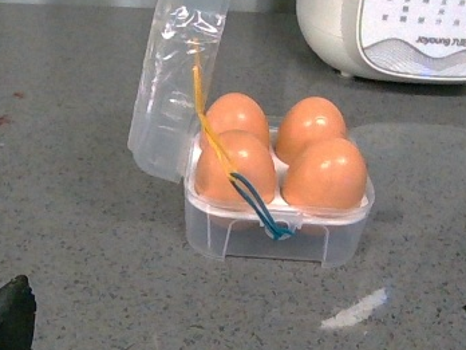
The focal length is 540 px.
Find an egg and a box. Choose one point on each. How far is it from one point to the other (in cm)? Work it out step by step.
Egg: pixel (314, 121), depth ≈ 29.9 cm
Box: pixel (188, 22), depth ≈ 21.5 cm
Difference in the image plane ≈ 7.4 cm
Depth difference = 29.9 − 21.5 = 8.4 cm
Distance = √(difference in the image plane² + depth difference²) = √(7.4² + 8.4²) = 11.2 cm
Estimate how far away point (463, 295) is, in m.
0.27
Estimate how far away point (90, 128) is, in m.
0.40
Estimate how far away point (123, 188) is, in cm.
33.5
